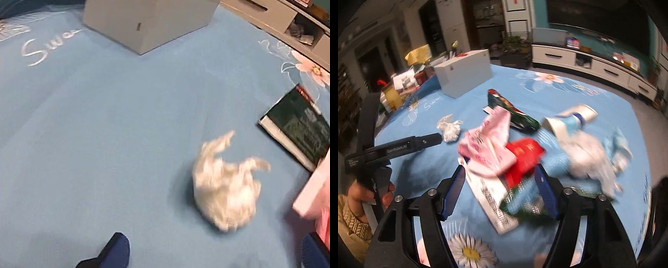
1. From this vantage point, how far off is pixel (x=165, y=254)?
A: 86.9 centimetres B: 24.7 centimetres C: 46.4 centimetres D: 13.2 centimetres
D: 13.2 centimetres
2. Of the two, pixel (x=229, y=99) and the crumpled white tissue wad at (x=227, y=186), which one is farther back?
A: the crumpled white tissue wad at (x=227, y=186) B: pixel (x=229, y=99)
B: pixel (x=229, y=99)
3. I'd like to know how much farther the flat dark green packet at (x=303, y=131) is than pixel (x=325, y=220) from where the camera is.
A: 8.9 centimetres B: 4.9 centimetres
A: 8.9 centimetres
